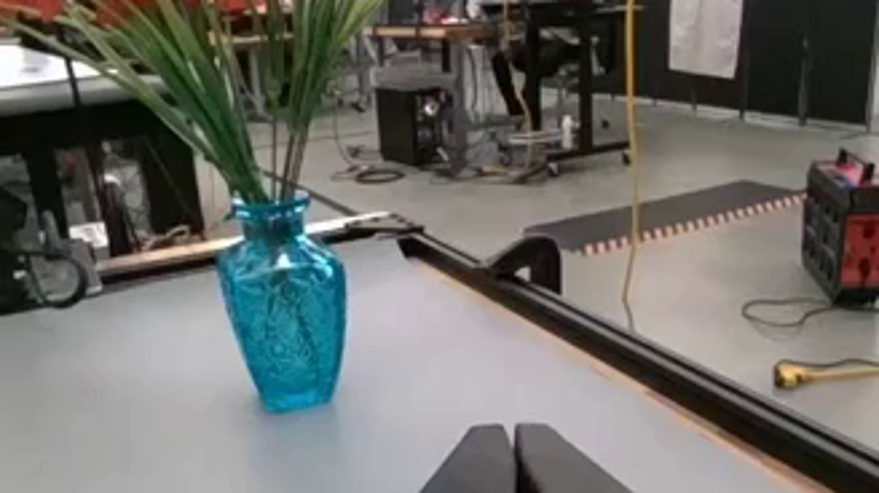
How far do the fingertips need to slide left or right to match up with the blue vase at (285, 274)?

Left by 4in.

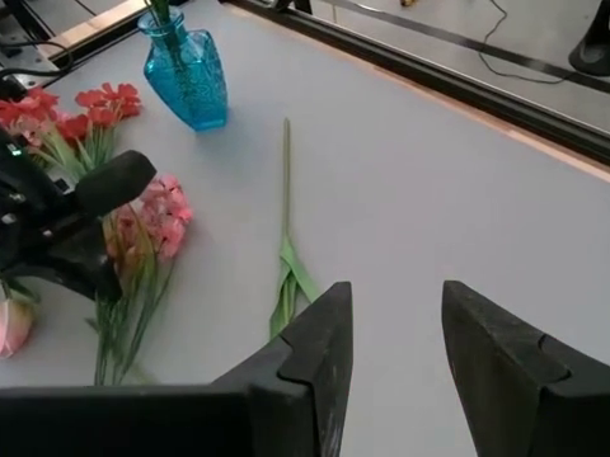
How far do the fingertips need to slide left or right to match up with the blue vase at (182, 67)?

Left by 8in.

